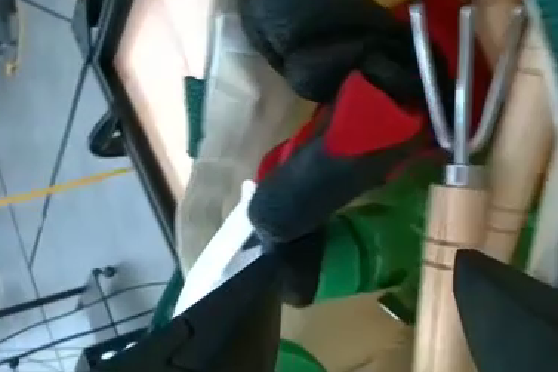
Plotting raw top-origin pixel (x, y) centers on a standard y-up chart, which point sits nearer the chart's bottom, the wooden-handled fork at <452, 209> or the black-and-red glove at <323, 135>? the black-and-red glove
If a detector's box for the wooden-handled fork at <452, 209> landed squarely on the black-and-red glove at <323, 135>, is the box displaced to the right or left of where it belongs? left
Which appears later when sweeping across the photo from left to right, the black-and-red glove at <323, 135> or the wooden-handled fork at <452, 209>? the wooden-handled fork
